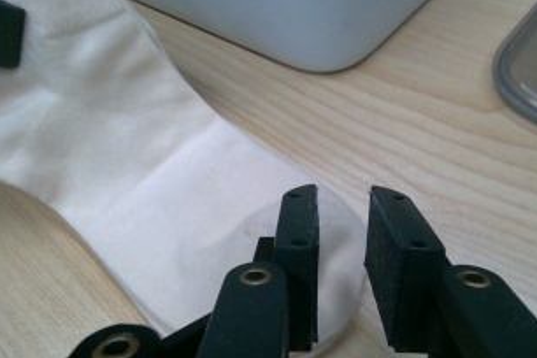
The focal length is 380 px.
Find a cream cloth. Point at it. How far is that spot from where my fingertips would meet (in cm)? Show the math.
Where the fingertips would meet: pixel (341, 227), depth ≈ 11.2 cm
Cream cloth: pixel (86, 127), depth ≈ 15.3 cm
Forward = object depth − fingertip depth = 15.3 − 11.2 = 4.1 cm
Right of the fingertips ≈ -10.0 cm
Down from the fingertips ≈ -3.8 cm
Total distance = √(forward² + right² + down²) = √(4.1² + (-10.0)² + (-3.8)²) = 11.5 cm
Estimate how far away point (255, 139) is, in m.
0.170
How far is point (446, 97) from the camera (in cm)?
17.8
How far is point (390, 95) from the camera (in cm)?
18.2
